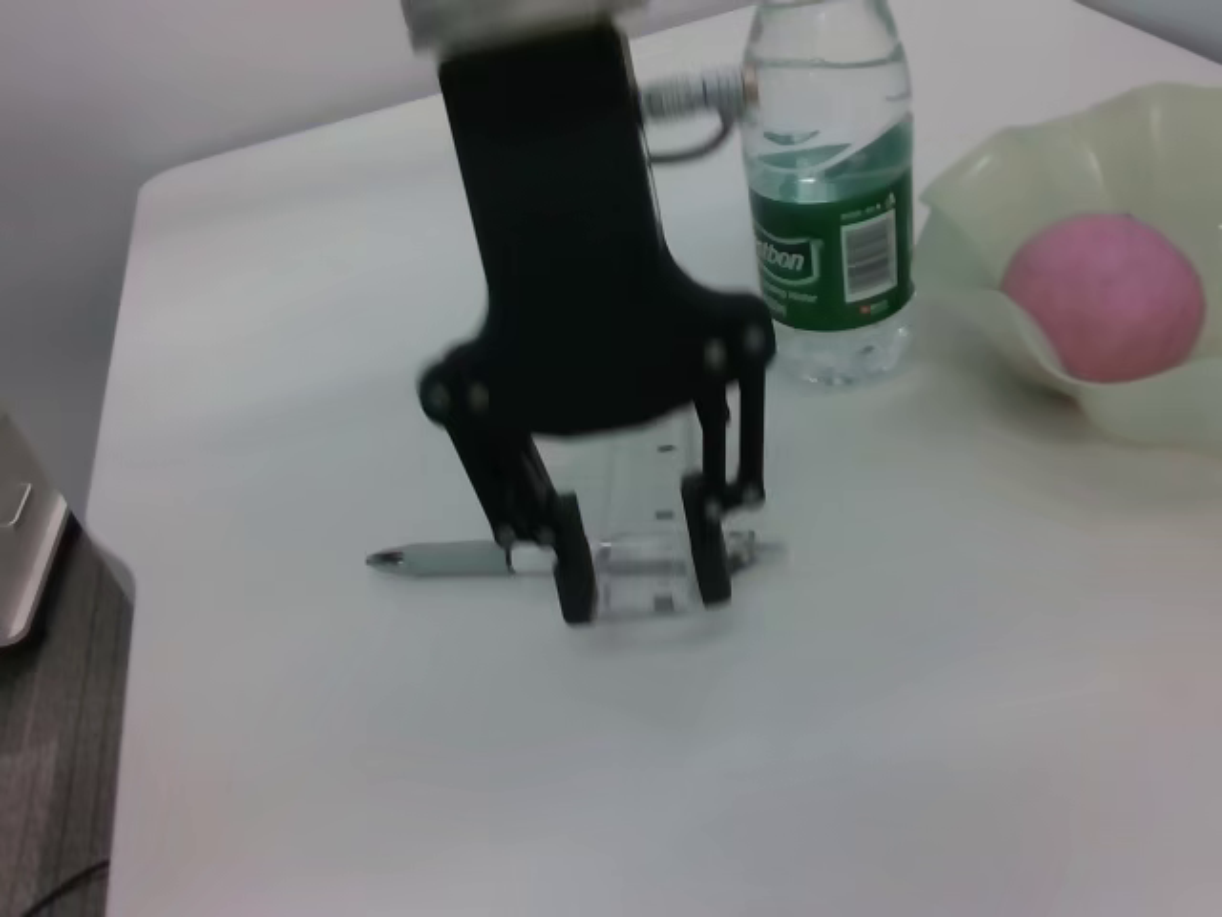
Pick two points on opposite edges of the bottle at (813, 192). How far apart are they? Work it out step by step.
True size ~ 5.6 cm
Edge pixels: (751, 192), (911, 192)
Size in pixels = 911 - 751 = 160 px
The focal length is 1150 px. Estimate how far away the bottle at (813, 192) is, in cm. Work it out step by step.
Distance from the camera = focal length * true size / size in pixels = 1150 * 5.6 / 160 = 40.2 cm
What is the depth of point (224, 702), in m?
0.380
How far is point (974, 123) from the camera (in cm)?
61.4
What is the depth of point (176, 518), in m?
0.464
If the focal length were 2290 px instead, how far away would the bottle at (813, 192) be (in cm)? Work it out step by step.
Distance from the camera = focal length * true size / size in pixels = 2290 * 5.6 / 160 = 80.2 cm
